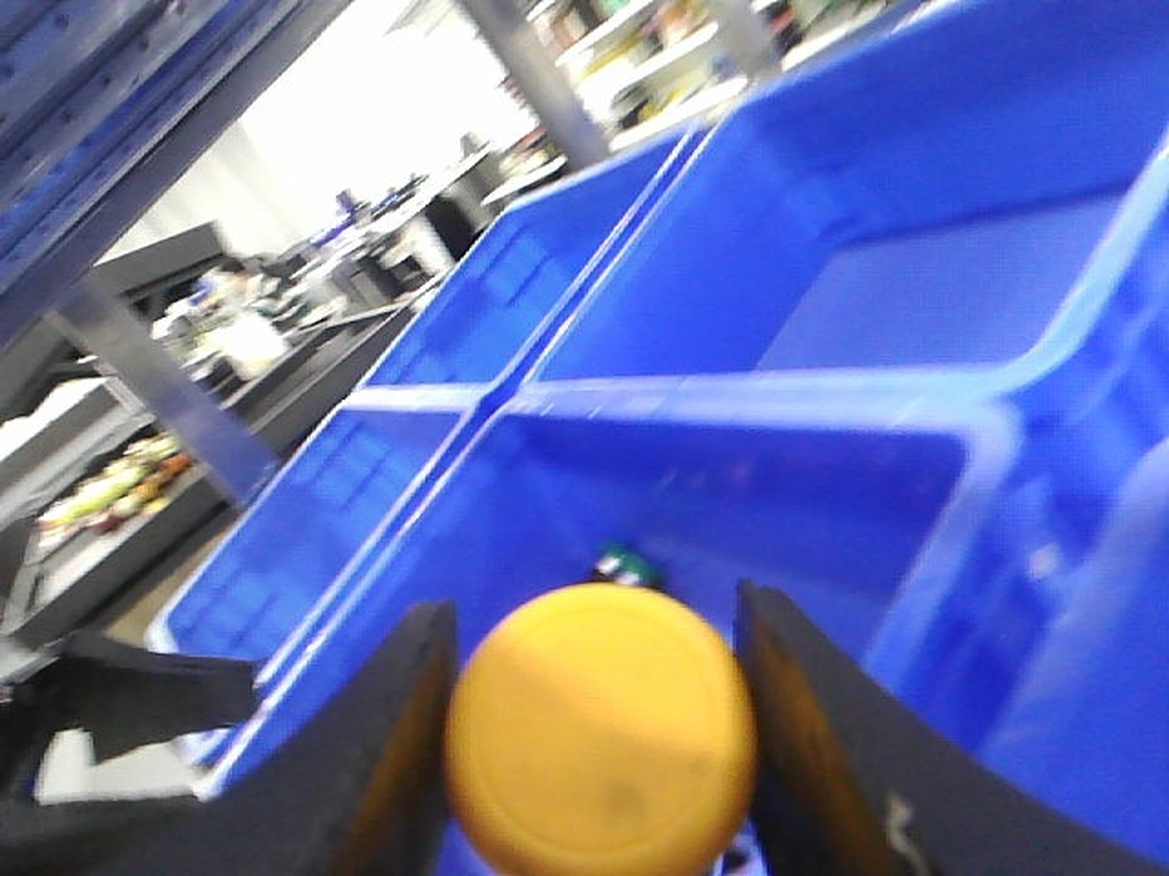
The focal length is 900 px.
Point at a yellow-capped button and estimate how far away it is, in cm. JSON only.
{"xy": [603, 725], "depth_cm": 10.0}
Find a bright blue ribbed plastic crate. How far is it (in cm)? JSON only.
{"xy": [537, 260], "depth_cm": 115.3}
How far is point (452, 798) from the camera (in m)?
0.097
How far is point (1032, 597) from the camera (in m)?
0.306
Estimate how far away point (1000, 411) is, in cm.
31.6
